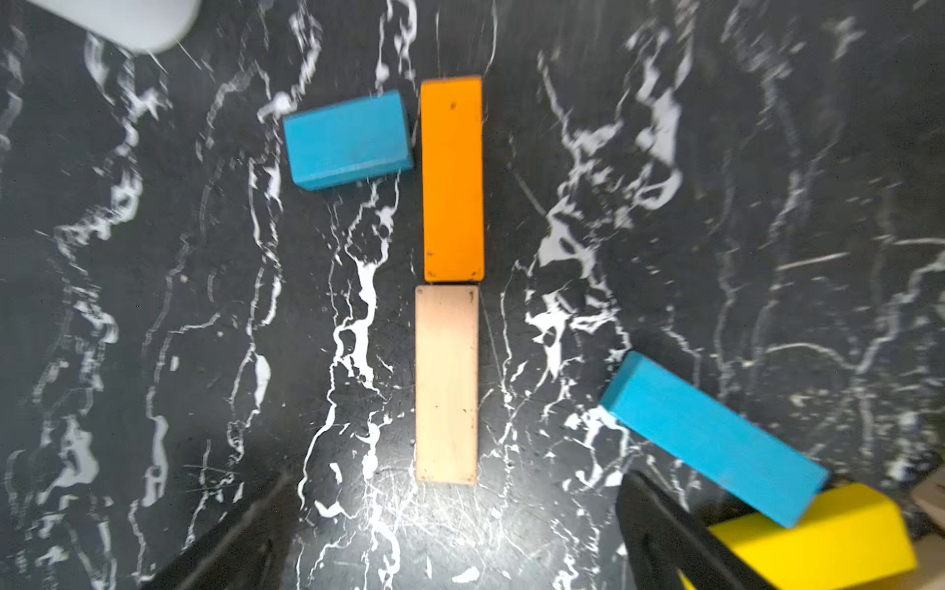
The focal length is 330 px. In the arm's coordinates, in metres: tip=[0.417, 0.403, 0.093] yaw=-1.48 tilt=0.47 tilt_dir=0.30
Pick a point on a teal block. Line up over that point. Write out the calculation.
Teal block: at (346, 142)
Spot straight below the gripper: (476, 404)
Error right in the image ≈ -0.069 m
Error up in the image ≈ 0.127 m
Image right, in the arm's axes = (cos(yaw), sin(yaw)) = (cos(-1.48), sin(-1.48)) = (0.091, -0.996)
Image up, in the arm's axes = (-sin(yaw), cos(yaw)) = (0.996, 0.091)
Move = error right × image right + error up × image up = -0.069 × (0.091, -0.996) + 0.127 × (0.996, 0.091) = (0.120, 0.080) m
New position = tip + move = (0.417, 0.403) + (0.120, 0.080) = (0.537, 0.483) m
Distance to move = √(0.120² + 0.080²) = 0.144 m
Lined up already (within 0.02 m)? 0.144 ≥ 0.02, so no
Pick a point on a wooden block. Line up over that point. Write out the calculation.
Wooden block: at (448, 304)
Spot straight below the gripper: (476, 404)
Error right in the image ≈ -0.015 m
Error up in the image ≈ 0.049 m
Image right, in the arm's axes = (cos(yaw), sin(yaw)) = (cos(-1.48), sin(-1.48)) = (0.091, -0.996)
Image up, in the arm's axes = (-sin(yaw), cos(yaw)) = (0.996, 0.091)
Move = error right × image right + error up × image up = -0.015 × (0.091, -0.996) + 0.049 × (0.996, 0.091) = (0.047, 0.019) m
New position = tip + move = (0.417, 0.403) + (0.047, 0.019) = (0.464, 0.422) m
Distance to move = √(0.047² + 0.019²) = 0.051 m
Lined up already (within 0.02 m)? 0.051 ≥ 0.02, so no
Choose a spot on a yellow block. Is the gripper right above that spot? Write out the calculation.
Yellow block: at (848, 545)
Spot straight below the gripper: (476, 404)
Error right in the image ≈ 0.176 m
Error up in the image ≈ -0.055 m
Image right, in the arm's axes = (cos(yaw), sin(yaw)) = (cos(-1.48), sin(-1.48)) = (0.091, -0.996)
Image up, in the arm's axes = (-sin(yaw), cos(yaw)) = (0.996, 0.091)
Move = error right × image right + error up × image up = 0.176 × (0.091, -0.996) + (-0.055) × (0.996, 0.091) = (-0.039, -0.180) m
New position = tip + move = (0.417, 0.403) + (-0.039, -0.180) = (0.378, 0.223) m
Distance to move = √((-0.039)² + (-0.180)²) = 0.184 m
Lined up (within 0.02 m)? 0.184 ≥ 0.02, so no
